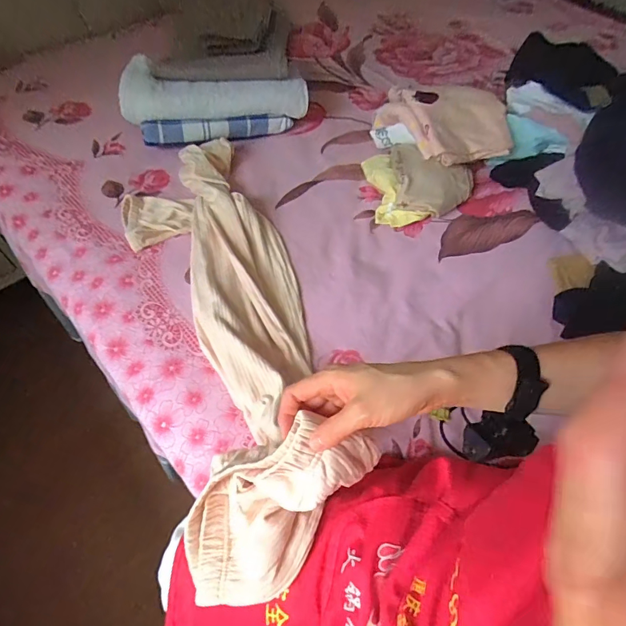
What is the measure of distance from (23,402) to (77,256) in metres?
0.716

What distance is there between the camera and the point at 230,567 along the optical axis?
1.430ft

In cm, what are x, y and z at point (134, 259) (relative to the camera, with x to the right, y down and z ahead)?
(-30.4, -9.1, 70.6)

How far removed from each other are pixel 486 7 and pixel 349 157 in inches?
32.60

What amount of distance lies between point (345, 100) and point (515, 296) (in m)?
0.646

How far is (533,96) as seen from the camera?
0.816 meters

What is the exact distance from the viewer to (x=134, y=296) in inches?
26.22

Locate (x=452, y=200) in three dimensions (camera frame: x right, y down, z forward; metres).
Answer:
(0.273, -0.220, 0.812)

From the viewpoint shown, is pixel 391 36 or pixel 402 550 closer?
pixel 402 550

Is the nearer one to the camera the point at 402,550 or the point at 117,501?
the point at 402,550

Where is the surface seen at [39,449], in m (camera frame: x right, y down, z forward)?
(-0.767, 0.382, 1.160)

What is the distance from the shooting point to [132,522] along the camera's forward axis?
1.227 meters

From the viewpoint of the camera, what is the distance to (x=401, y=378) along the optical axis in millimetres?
350

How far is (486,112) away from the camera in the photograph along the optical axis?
0.826 meters

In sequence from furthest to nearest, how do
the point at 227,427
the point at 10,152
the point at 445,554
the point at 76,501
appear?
the point at 76,501
the point at 10,152
the point at 227,427
the point at 445,554

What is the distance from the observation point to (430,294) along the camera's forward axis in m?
0.702

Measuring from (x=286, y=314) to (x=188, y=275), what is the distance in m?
0.177

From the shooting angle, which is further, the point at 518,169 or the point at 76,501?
the point at 76,501

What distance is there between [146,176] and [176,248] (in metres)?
0.221

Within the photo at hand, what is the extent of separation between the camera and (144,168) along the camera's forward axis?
2.785ft

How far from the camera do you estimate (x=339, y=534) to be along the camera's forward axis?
446 mm

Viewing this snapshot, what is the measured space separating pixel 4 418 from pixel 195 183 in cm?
88.7

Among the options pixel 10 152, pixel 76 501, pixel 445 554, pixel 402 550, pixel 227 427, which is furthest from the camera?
pixel 76 501
